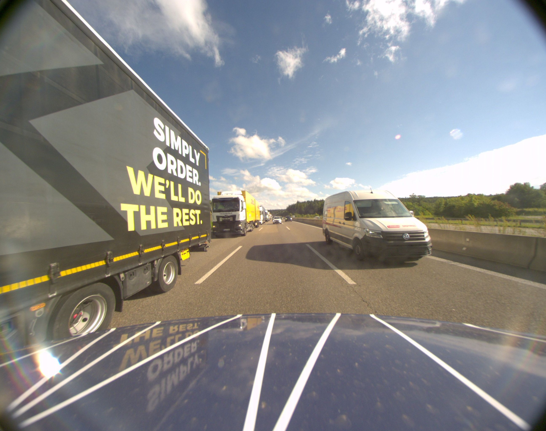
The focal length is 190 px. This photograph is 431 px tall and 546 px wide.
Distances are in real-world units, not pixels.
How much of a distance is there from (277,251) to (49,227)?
780 centimetres

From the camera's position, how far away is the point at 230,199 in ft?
49.8

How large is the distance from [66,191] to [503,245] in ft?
31.8

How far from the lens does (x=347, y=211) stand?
8188 mm

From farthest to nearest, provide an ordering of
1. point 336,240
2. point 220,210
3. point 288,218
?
point 288,218 > point 220,210 > point 336,240

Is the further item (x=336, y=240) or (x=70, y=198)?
(x=336, y=240)

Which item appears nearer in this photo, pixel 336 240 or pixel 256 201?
pixel 336 240

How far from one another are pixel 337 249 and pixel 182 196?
725 centimetres

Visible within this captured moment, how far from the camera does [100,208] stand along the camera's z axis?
8.06 feet

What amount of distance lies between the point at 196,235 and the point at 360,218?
6027 millimetres

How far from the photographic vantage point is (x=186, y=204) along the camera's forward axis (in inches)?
190

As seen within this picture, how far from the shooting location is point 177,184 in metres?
4.60

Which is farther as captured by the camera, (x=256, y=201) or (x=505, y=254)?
(x=256, y=201)

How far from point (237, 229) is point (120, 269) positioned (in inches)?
483

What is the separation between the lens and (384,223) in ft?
23.1

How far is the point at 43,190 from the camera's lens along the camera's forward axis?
184cm

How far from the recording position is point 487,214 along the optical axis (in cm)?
3453

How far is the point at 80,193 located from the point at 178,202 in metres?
2.25

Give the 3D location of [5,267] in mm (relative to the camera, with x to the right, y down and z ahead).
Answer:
(-2193, 404, 1564)

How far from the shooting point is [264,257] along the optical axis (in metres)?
7.87

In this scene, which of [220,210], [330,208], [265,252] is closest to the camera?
[265,252]

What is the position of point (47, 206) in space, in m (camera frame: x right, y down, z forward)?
(-2.20, -0.11, 1.87)

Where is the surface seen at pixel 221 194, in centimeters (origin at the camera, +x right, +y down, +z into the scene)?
(-475, -207, 1727)
